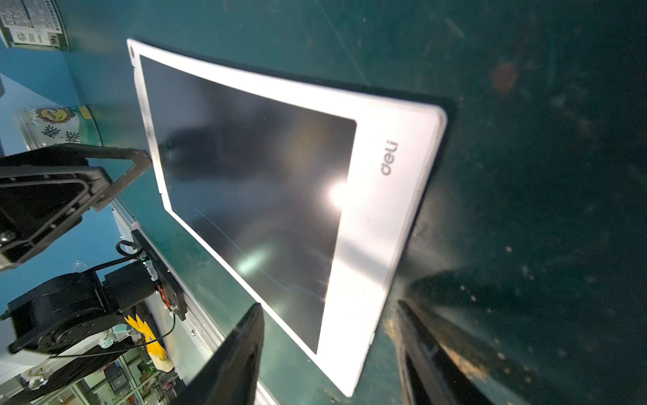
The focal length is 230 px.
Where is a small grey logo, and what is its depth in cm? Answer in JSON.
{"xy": [392, 145], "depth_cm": 7.9}
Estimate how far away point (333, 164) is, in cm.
9.7
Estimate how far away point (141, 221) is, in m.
0.391
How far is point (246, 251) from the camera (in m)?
0.169
